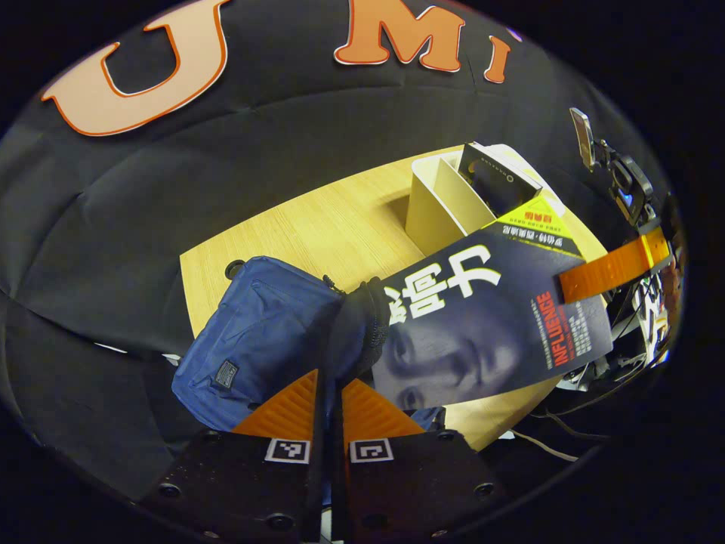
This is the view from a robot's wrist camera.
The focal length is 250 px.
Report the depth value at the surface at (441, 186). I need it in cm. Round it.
Looks like 47 centimetres.
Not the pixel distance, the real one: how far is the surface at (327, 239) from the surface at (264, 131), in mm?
~309 millimetres
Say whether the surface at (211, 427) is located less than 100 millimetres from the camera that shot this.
Nope.
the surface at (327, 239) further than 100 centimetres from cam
Nope.
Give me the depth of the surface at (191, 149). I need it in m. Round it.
Looks like 0.30 metres.
